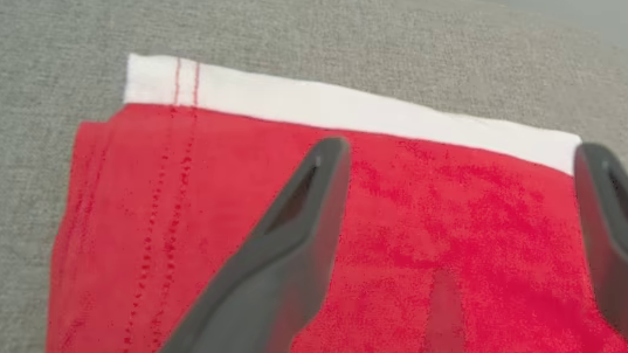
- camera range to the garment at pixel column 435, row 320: 14.9 cm.
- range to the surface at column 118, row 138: 15.2 cm.
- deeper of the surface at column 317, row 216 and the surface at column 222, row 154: The surface at column 222, row 154.
